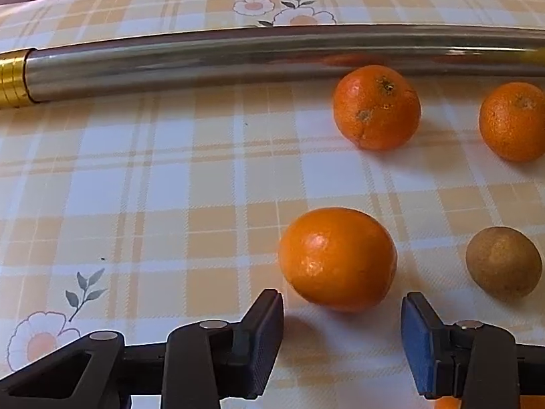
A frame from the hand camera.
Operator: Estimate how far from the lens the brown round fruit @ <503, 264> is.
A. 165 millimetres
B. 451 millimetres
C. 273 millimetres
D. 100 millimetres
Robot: A
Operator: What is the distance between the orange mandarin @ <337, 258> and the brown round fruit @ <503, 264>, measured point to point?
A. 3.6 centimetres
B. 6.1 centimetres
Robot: B
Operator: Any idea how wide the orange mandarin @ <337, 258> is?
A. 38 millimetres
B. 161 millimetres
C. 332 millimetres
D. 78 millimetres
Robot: A
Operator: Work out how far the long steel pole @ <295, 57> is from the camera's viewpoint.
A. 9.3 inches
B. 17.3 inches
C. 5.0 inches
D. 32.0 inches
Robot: A
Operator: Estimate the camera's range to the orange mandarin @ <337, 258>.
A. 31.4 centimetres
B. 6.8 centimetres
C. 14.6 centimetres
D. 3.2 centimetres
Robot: C
